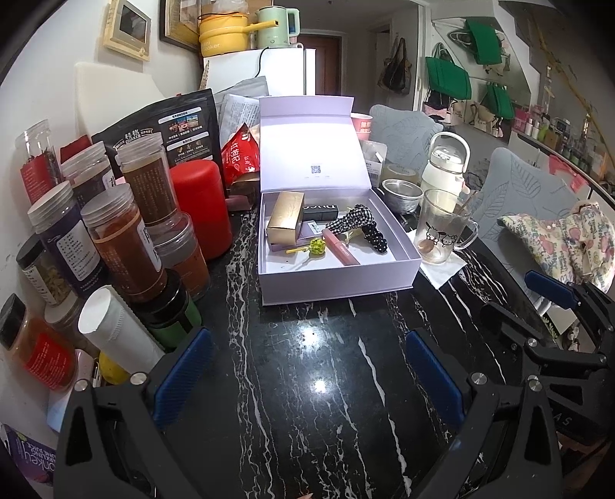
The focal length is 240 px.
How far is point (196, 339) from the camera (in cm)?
9.6
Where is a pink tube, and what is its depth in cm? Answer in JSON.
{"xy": [336, 247], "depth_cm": 37.6}
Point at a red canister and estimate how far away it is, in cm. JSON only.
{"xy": [197, 182], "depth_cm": 29.3}
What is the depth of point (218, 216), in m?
0.352
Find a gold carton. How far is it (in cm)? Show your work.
Location: (287, 217)
Edge pixels: (271, 214), (301, 222)
Apparent size = √((301 - 271)² + (222 - 214)²) = 31 px
Physical size ≈ 5.0 cm
Depth = focal length × physical size / apparent size = 240 × 5.0 / 31 = 38.7 cm
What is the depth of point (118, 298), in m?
0.171
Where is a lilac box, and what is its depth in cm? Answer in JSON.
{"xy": [310, 149], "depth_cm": 46.7}
